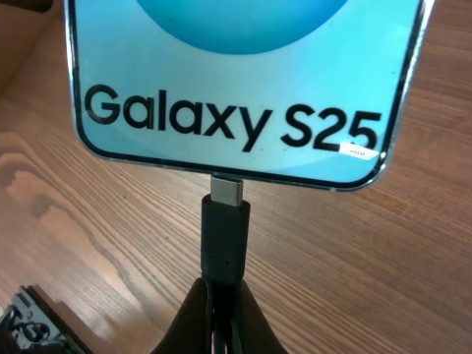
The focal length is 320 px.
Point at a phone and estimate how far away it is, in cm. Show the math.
Location: (247, 88)
Opposite edges: (72, 95), (406, 95)
Apparent span = 406 − 72 = 334 px
Physical span ≈ 6.9 cm
Depth = focal length × physical span / apparent span = 320 × 6.9 / 334 = 6.6 cm
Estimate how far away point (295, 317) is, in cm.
35.8
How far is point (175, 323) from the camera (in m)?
0.066
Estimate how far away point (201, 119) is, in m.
0.067
